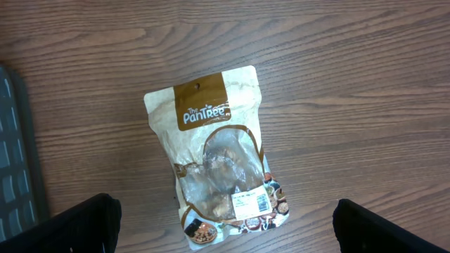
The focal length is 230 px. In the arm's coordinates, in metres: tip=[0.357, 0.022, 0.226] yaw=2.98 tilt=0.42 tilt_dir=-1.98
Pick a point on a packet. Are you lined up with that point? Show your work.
Packet: at (204, 121)
Spot straight below the gripper: (207, 144)
Offset right in the image ≈ -0.005 m
Offset up in the image ≈ 0.030 m
Image right, in the arm's axes = (cos(yaw), sin(yaw)) = (cos(2.98), sin(2.98)) = (-0.987, 0.161)
Image up, in the arm's axes = (-sin(yaw), cos(yaw)) = (-0.161, -0.987)
Move = offset right × image right + offset up × image up = -0.005 × (-0.987, 0.161) + 0.030 × (-0.161, -0.987) = (0.000, -0.030) m
New position = tip + move = (0.357, 0.022) + (0.000, -0.030) = (0.357, -0.008) m
Length of the move = √(0.000² + (-0.030)²) = 0.030 m
Lined up (within 0.02 m)? 0.030 ≥ 0.02, so no
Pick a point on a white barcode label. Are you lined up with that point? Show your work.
White barcode label: at (252, 206)
Spot straight below the gripper: (207, 144)
Offset right in the image ≈ 0.059 m
Offset up in the image ≈ -0.082 m
Image right, in the arm's axes = (cos(yaw), sin(yaw)) = (cos(2.98), sin(2.98)) = (-0.987, 0.161)
Image up, in the arm's axes = (-sin(yaw), cos(yaw)) = (-0.161, -0.987)
Move = offset right × image right + offset up × image up = 0.059 × (-0.987, 0.161) + (-0.082) × (-0.161, -0.987) = (-0.045, 0.090) m
New position = tip + move = (0.357, 0.022) + (-0.045, 0.090) = (0.312, 0.112) m
Length of the move = √((-0.045)² + 0.090²) = 0.101 m
Lined up (within 0.02 m)? 0.101 ≥ 0.02, so no
